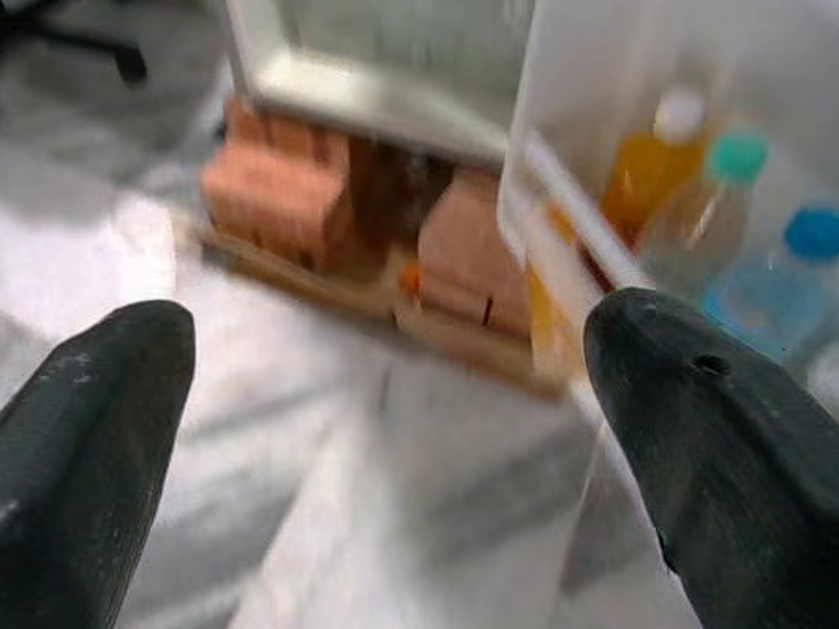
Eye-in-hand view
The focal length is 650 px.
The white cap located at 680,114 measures 2.9 centimeters across.
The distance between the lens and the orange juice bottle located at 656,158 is 42.4 centimeters.
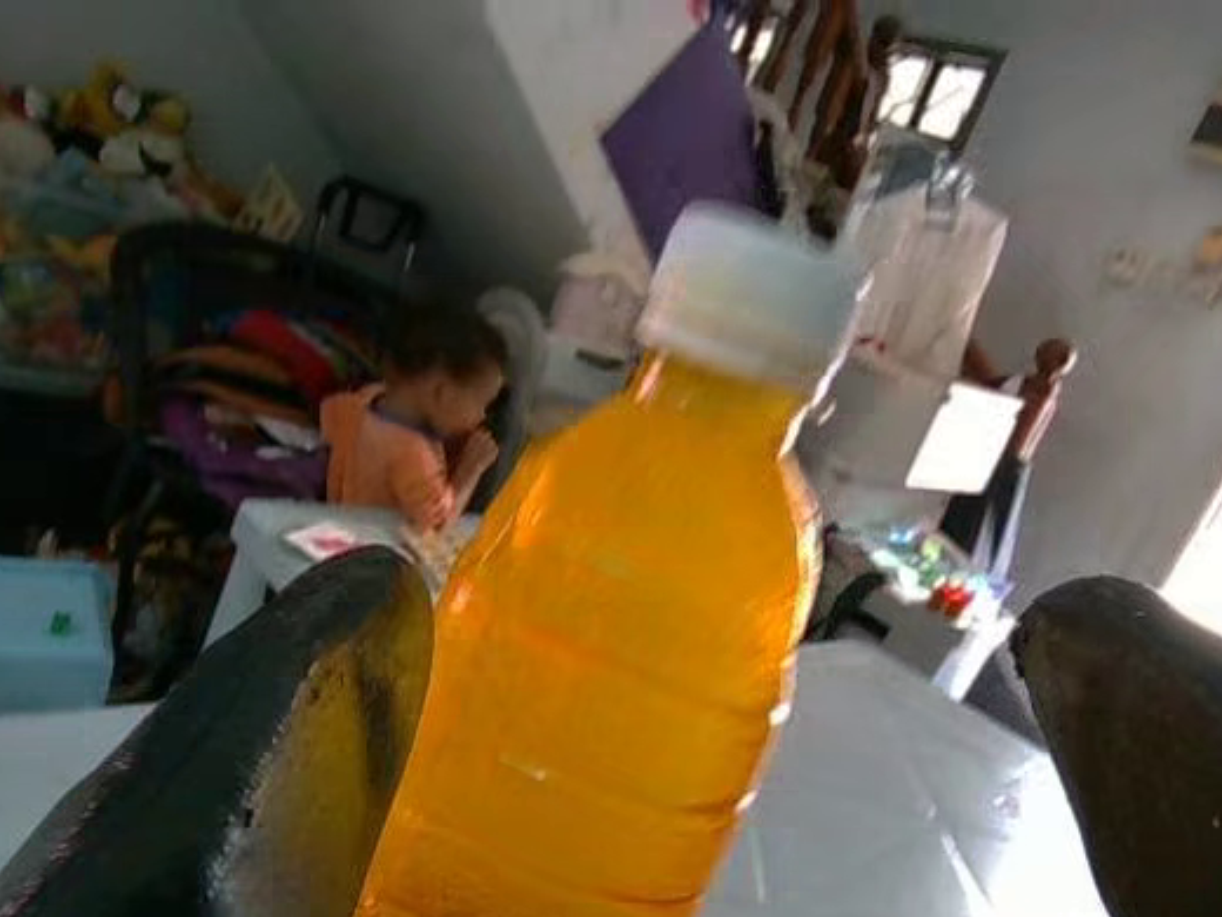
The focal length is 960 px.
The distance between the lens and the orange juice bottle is 11.4 centimeters.
